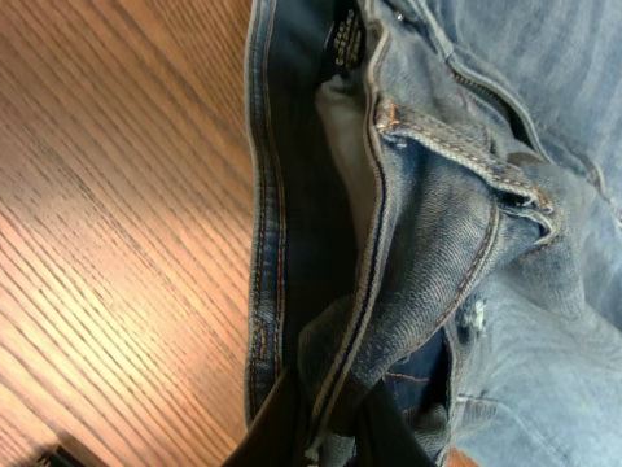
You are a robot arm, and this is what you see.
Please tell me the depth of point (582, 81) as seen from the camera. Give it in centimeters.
24.1 cm
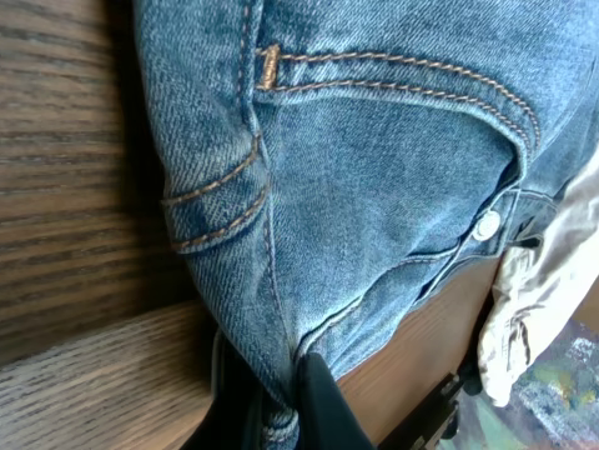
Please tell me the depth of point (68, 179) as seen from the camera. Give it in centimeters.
6.5 cm
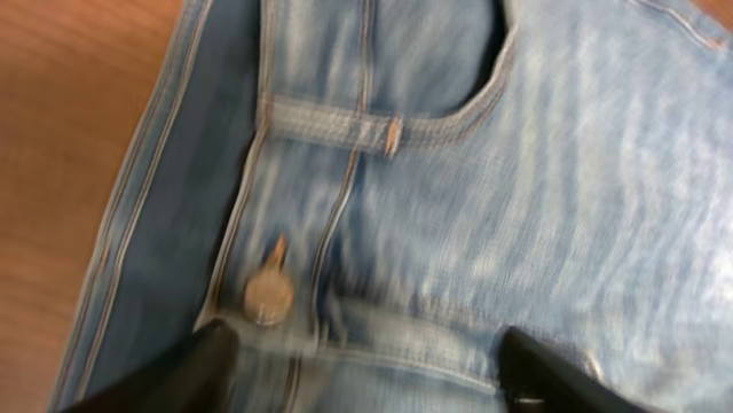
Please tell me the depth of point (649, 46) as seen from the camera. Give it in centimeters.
20.0 cm
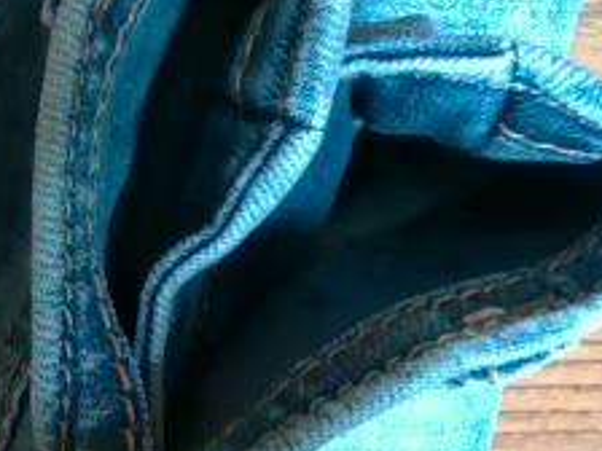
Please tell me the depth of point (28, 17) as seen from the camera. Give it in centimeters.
14.3 cm
